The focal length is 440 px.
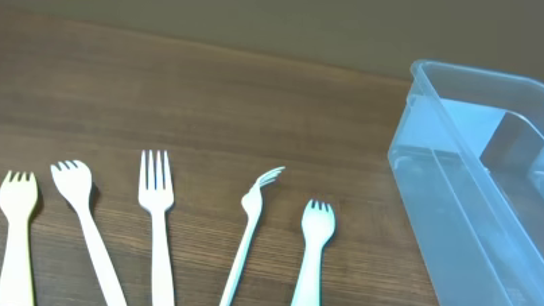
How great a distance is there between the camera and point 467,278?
0.922ft

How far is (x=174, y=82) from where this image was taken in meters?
0.500

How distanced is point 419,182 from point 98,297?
0.265 meters

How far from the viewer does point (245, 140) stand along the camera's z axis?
433mm

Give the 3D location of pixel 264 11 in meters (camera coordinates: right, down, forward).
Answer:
(-0.011, -0.185, 0.585)

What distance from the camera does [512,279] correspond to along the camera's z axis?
0.235m

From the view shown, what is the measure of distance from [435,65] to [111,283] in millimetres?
331

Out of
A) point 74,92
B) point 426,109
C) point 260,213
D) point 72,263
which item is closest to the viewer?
point 72,263

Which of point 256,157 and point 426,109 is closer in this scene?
point 426,109

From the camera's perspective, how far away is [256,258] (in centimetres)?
31.3

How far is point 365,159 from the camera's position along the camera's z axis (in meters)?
0.448

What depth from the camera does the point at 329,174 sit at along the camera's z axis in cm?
41.6

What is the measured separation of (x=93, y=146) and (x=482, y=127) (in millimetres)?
374

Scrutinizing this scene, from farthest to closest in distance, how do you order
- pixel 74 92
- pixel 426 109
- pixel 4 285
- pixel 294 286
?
1. pixel 74 92
2. pixel 426 109
3. pixel 294 286
4. pixel 4 285

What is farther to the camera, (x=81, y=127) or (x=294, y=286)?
(x=81, y=127)

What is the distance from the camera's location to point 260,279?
0.977 ft

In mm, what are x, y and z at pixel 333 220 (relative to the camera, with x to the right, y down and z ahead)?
(48, 54, 352)

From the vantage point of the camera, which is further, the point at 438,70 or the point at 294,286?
the point at 438,70

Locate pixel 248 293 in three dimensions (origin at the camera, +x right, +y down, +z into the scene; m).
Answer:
(-0.016, 0.094, 0.287)

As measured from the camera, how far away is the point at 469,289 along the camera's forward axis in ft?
0.911

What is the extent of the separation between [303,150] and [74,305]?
0.258 meters

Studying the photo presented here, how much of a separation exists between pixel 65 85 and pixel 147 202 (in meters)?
0.204

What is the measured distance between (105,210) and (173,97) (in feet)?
0.613
